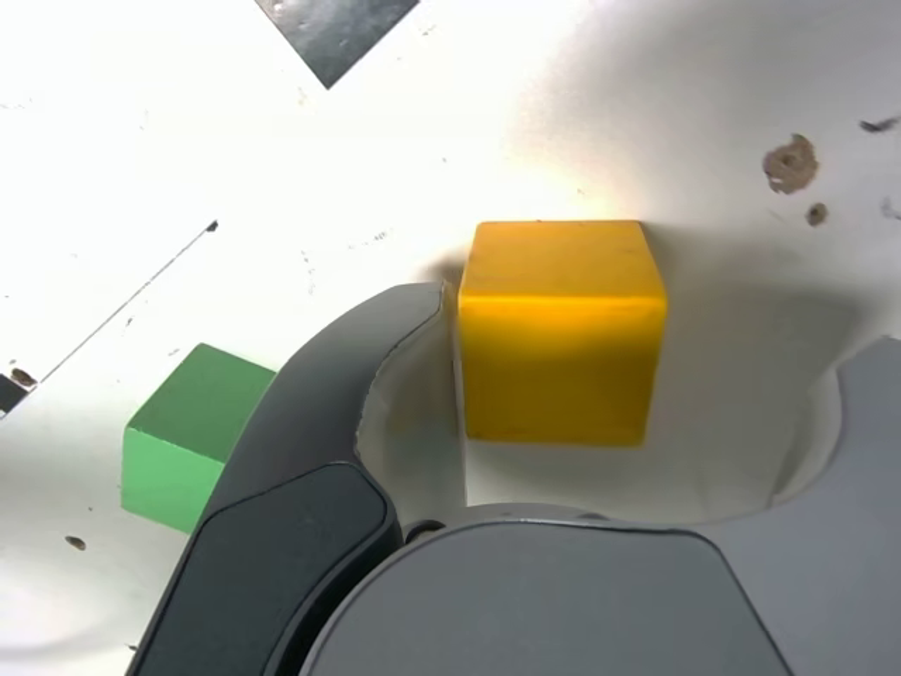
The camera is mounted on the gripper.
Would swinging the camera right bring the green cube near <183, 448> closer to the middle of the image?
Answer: No.
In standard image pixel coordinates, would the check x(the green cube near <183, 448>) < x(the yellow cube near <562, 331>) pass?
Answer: Yes.
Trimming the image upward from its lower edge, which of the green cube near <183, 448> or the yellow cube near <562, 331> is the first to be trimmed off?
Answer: The green cube.
